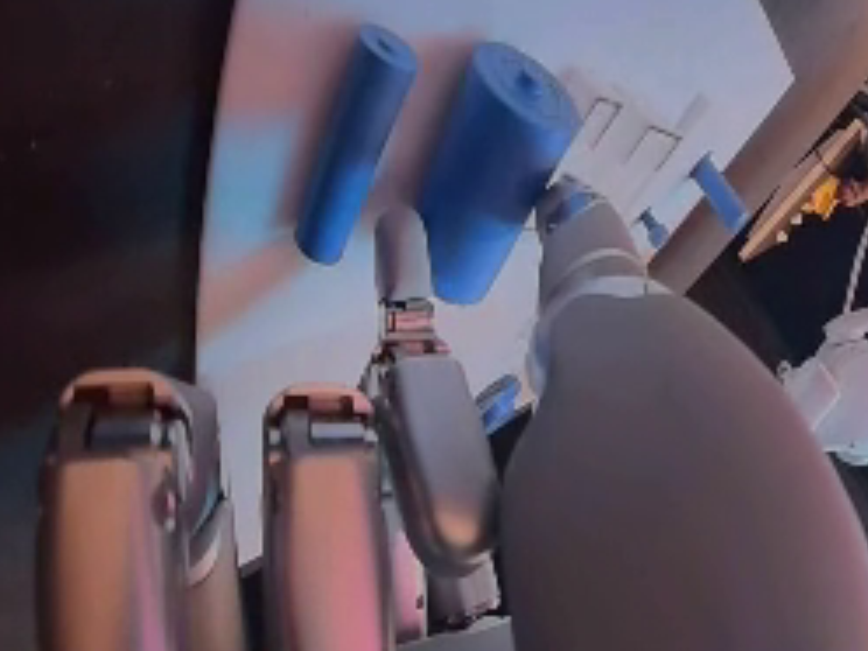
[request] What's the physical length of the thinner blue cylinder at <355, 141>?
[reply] 4.7 cm
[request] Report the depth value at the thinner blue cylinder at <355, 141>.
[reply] 9.5 cm
